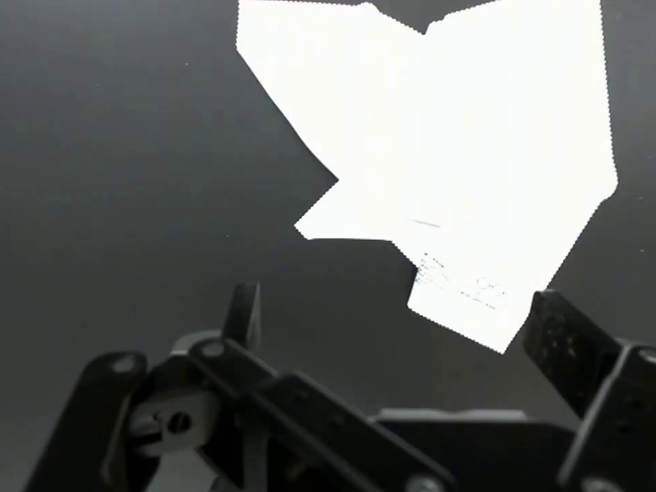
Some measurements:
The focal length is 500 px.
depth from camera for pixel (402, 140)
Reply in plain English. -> 14.6 in.
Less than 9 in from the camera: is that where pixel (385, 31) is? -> no
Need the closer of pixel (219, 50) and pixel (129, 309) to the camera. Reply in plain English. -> Pixel (219, 50) is closer to the camera.
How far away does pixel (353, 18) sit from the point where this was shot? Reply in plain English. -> About 13.8 in from the camera.
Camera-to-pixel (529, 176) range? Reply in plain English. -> That's 14.8 in.
